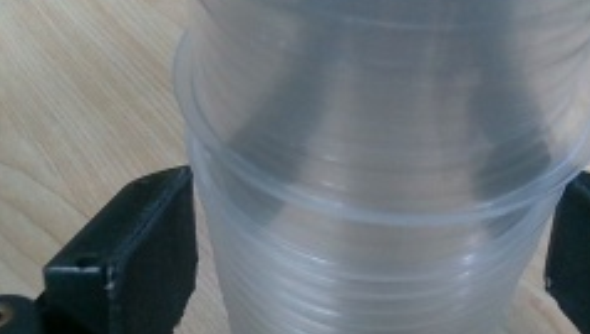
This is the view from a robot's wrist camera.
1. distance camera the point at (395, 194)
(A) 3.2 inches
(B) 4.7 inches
(A) 3.2 inches
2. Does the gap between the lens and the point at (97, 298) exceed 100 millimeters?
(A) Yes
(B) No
(B) No
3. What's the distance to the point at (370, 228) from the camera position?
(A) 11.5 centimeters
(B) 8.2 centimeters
(B) 8.2 centimeters
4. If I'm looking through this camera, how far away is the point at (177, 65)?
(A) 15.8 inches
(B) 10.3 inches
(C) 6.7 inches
(B) 10.3 inches
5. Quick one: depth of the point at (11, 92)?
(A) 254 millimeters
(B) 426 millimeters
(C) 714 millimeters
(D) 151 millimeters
(A) 254 millimeters
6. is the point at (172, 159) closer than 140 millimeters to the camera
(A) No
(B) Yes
(A) No
